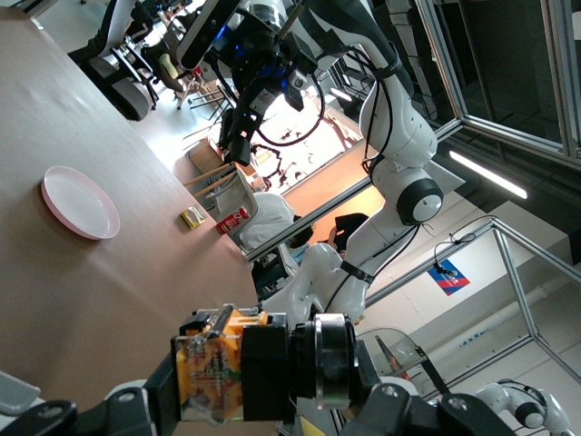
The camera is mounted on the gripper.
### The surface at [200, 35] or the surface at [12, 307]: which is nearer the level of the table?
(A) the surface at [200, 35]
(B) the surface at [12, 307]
(B)

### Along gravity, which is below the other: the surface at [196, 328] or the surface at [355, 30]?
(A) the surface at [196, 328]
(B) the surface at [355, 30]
(A)

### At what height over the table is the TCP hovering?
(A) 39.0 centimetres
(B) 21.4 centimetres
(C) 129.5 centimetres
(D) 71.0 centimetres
(A)

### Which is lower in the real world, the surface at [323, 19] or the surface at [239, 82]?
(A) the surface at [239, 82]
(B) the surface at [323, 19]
(A)

